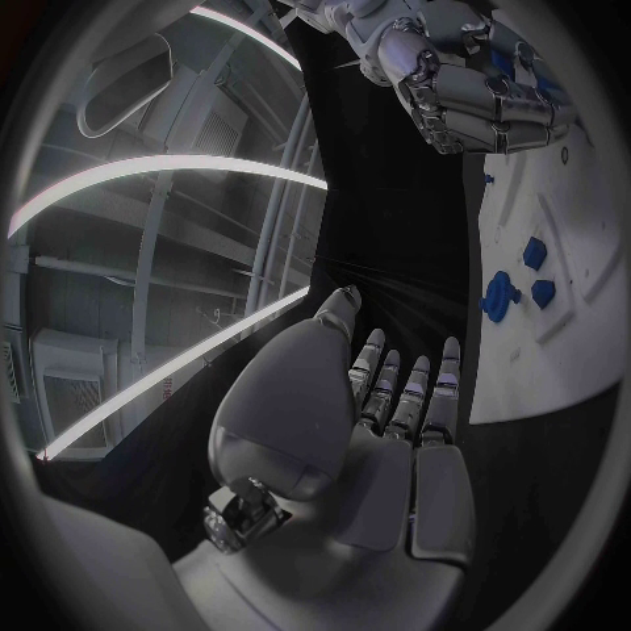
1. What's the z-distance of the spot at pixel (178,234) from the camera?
Somewhere near 152.3cm.
